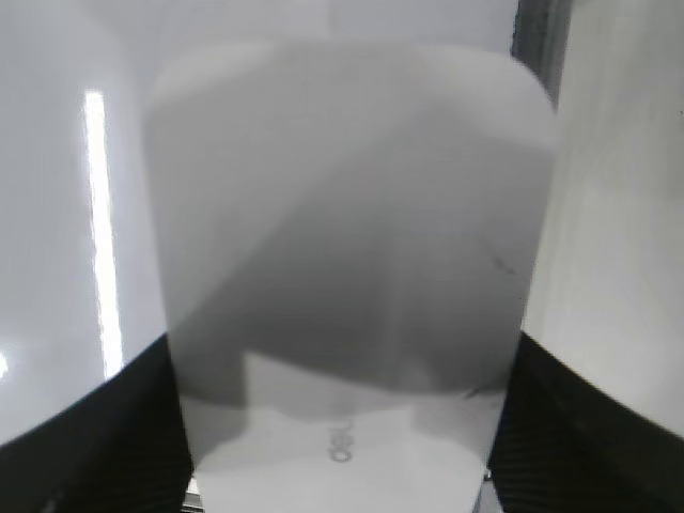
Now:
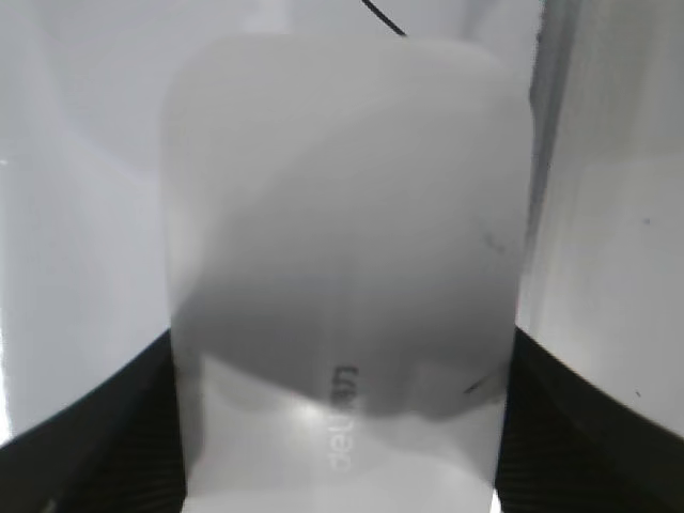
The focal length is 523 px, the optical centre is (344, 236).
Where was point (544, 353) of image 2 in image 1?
on the gripper
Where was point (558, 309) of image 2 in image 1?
[629, 153]
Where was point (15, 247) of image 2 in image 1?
[26, 58]
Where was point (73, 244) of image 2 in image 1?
[78, 55]
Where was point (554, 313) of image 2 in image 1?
[623, 158]
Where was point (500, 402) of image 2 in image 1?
on the gripper
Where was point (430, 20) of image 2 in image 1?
out of view
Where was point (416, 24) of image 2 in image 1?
out of view
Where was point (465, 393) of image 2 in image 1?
moved
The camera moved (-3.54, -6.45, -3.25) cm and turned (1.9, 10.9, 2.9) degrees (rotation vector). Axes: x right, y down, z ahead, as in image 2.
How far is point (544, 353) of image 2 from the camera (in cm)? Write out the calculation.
Same point in image 1: it moves with the camera, so can't triangulate
Depth: about 9.7 cm
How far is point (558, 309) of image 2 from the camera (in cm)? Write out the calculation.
Same point in image 1: (629, 153)
Lens distortion: small
With the camera's turn undone = (629, 153) rotated by (-1.9, -10.9, -2.9) degrees = (506, 166)
Disparity in y = 166 - 309 = -143 px
Pixels from centre = 166 - 236 = -70 px
Depth = (focal length * move down - pixels from centre * move ahead) / disparity = (523 * (-6.45) - (-70) * (-3.25)) / (-143) = (-3373.35 - 227.5) / (-143) = -3600.85 / (-143) = 25.2 cm
